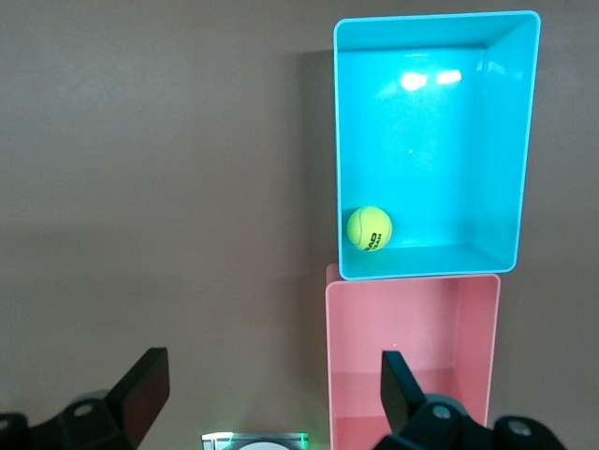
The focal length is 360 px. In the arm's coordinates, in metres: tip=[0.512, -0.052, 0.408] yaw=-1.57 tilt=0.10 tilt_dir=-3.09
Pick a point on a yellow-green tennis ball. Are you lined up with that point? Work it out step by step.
Yellow-green tennis ball: pixel (369, 224)
Where the gripper would land: (290, 209)
Error right in the picture ≈ 0.112 m
Error up in the picture ≈ -0.014 m
Picture right, in the arm's axes = (cos(yaw), sin(yaw)) = (cos(-1.57), sin(-1.57)) = (0.001, -1.000)
Picture up, in the arm's axes = (-sin(yaw), cos(yaw)) = (1.000, 0.001)
Move = error right × picture right + error up × picture up = 0.112 × (0.001, -1.000) + (-0.014) × (1.000, 0.001) = (-0.014, -0.112) m
Target = tip + move = (0.512, -0.052) + (-0.014, -0.112) = (0.498, -0.164) m
Length of the move = √((-0.014)² + (-0.112)²) = 0.113 m
Lined up (within 0.02 m)? 0.113 ≥ 0.02, so no
